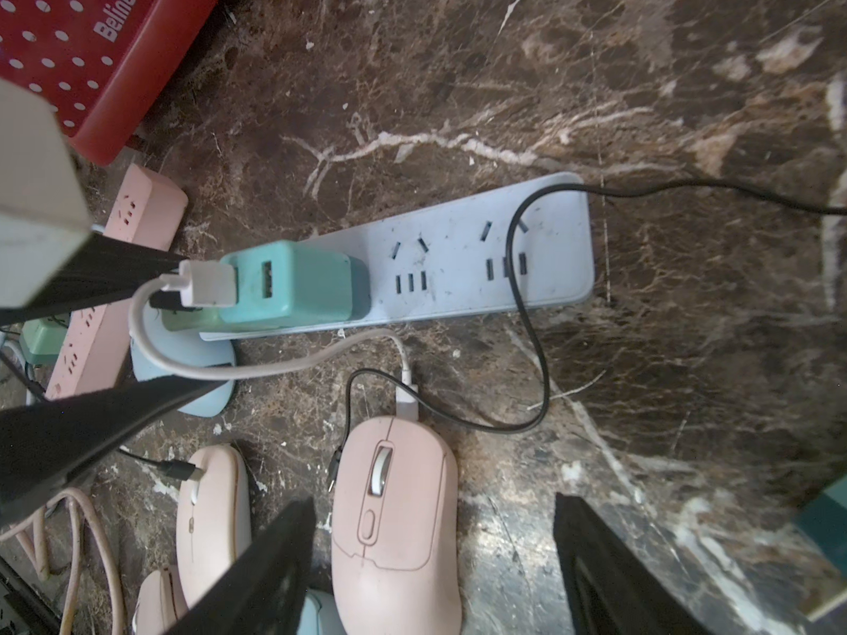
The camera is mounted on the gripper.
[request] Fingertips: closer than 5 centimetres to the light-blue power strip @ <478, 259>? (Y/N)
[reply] N
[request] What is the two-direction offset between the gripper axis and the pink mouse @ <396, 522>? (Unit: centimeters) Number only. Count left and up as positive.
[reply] [+1.7, -5.1]
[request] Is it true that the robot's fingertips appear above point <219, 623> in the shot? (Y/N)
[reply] Y
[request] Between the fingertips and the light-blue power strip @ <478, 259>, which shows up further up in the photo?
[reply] the light-blue power strip @ <478, 259>
